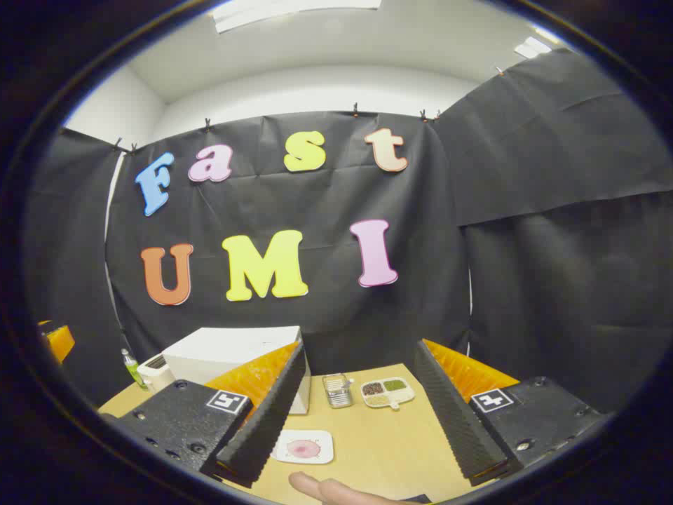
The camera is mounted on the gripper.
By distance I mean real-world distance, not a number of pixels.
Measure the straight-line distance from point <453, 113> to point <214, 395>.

Point <453, 113> and point <214, 395> are 132.0 cm apart.

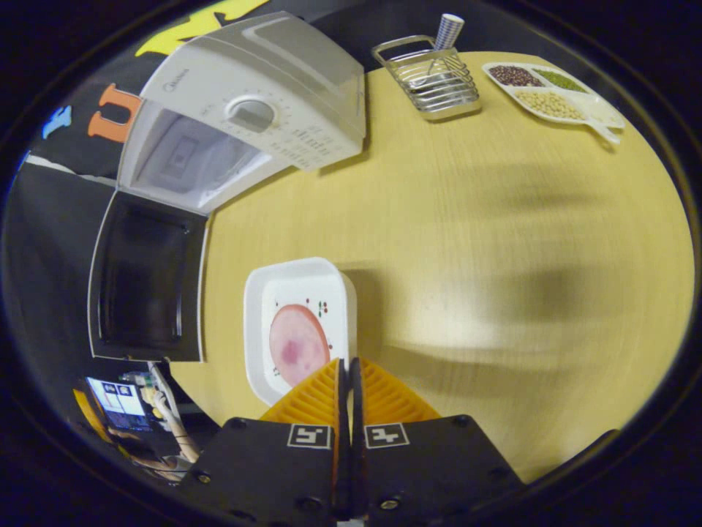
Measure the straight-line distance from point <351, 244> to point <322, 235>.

Point <351, 244> and point <322, 235> are 4.3 cm apart.

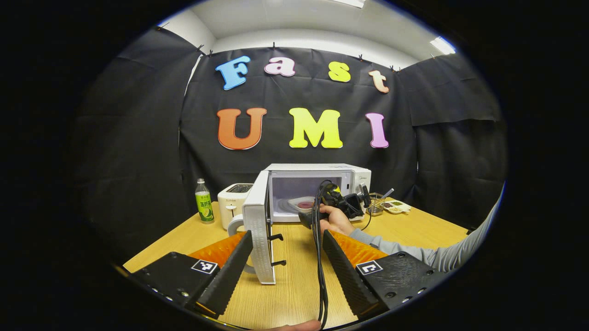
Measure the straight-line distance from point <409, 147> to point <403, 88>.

Point <409, 147> and point <403, 88> are 67.5 cm apart.

